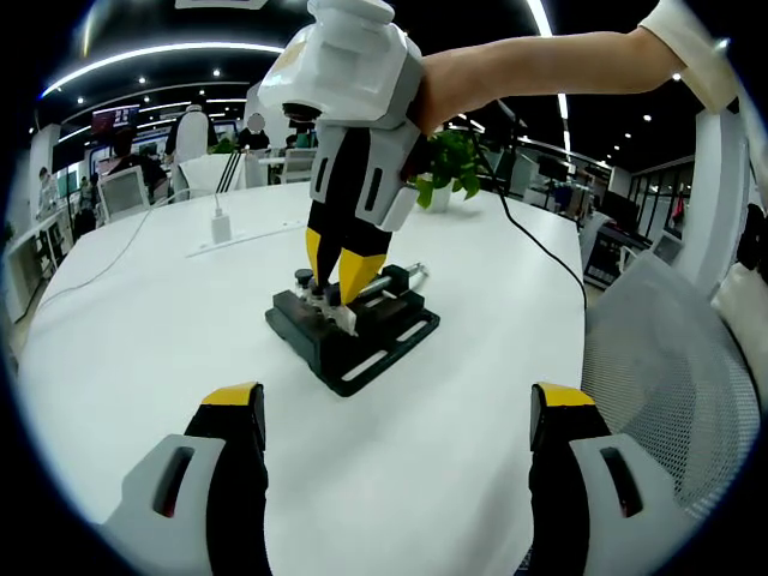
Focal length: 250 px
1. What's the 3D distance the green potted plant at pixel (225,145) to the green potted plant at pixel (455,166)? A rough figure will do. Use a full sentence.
distance from the green potted plant at pixel (225,145) to the green potted plant at pixel (455,166) is roughly 3097 mm
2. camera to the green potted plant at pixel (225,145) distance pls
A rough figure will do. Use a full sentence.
Along the camera's viewing axis, the green potted plant at pixel (225,145) is 2318 mm out.
